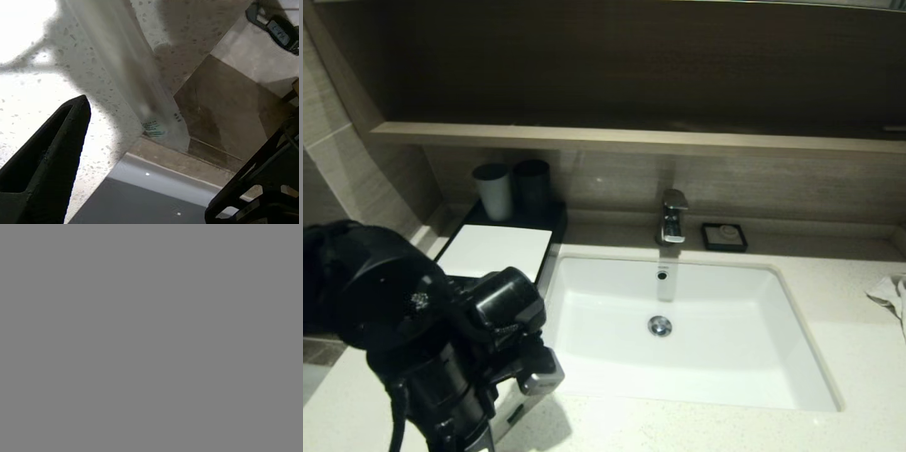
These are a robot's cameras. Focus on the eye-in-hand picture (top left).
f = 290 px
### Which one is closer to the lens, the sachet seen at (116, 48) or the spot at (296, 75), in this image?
the sachet seen at (116, 48)

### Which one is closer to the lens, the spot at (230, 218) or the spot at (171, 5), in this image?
the spot at (171, 5)

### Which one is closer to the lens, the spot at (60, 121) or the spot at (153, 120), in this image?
the spot at (60, 121)

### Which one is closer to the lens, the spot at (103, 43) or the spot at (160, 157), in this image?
the spot at (103, 43)

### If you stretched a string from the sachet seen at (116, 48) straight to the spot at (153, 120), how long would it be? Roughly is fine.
0.06 m

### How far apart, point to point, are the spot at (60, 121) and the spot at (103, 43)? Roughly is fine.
0.07 m

